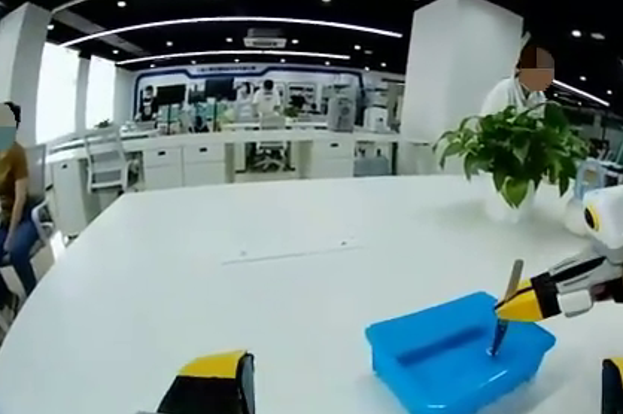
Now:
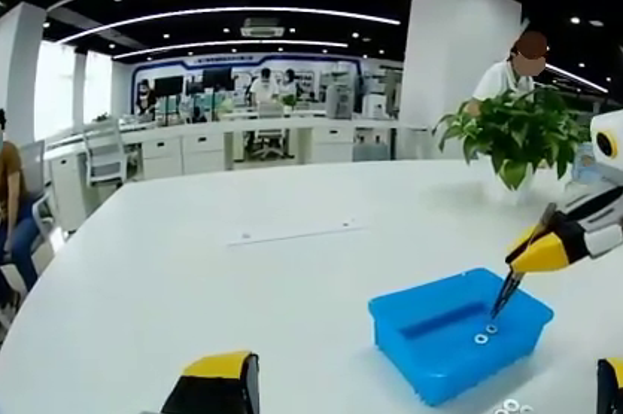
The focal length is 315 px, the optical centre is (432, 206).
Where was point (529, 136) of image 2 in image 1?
[531, 153]
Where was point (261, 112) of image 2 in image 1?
[263, 123]
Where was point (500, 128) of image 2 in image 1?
[501, 145]
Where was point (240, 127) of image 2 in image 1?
[242, 138]
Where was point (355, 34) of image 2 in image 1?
[357, 47]
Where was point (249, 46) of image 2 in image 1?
[252, 57]
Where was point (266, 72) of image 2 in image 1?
[268, 83]
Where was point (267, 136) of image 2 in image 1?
[268, 147]
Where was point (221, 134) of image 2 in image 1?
[222, 145]
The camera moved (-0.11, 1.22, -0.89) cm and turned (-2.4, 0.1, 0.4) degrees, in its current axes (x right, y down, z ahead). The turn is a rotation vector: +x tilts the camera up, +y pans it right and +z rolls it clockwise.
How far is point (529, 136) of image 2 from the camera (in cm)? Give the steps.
Same point in image 1: (531, 153)
Lens distortion: small
Without the rotation = (531, 153) rotated by (2.4, -0.1, -0.4) degrees = (531, 139)
Shift in y = 139 - 136 = 3 px, too small to triangulate
Depth ≈ 71.4 cm
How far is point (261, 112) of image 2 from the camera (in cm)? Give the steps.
Same point in image 1: (263, 123)
Lens distortion: too large to triangulate
Depth ≈ 388.0 cm
